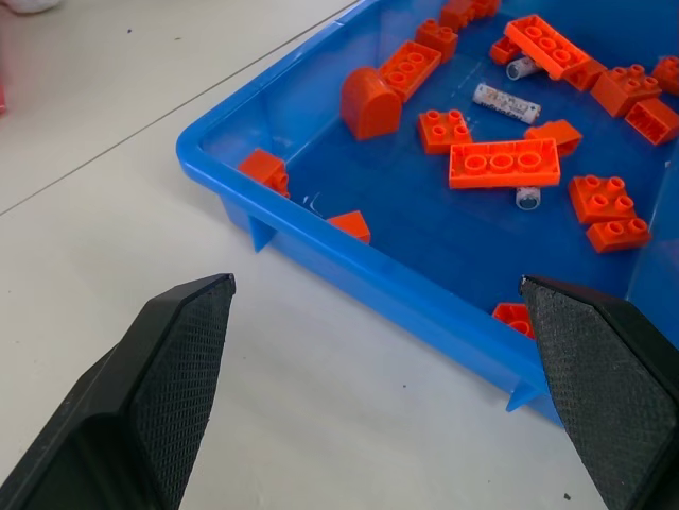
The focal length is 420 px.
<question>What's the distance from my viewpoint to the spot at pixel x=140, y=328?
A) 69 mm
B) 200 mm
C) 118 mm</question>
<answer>A) 69 mm</answer>
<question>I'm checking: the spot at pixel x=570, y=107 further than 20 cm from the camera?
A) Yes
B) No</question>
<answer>A) Yes</answer>
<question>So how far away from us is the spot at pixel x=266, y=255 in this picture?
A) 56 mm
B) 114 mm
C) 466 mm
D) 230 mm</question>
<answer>D) 230 mm</answer>
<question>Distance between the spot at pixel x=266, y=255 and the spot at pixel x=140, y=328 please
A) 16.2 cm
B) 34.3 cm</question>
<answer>A) 16.2 cm</answer>
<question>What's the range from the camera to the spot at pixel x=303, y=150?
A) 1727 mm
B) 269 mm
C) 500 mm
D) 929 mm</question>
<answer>B) 269 mm</answer>
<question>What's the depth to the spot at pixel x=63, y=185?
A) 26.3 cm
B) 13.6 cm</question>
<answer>A) 26.3 cm</answer>
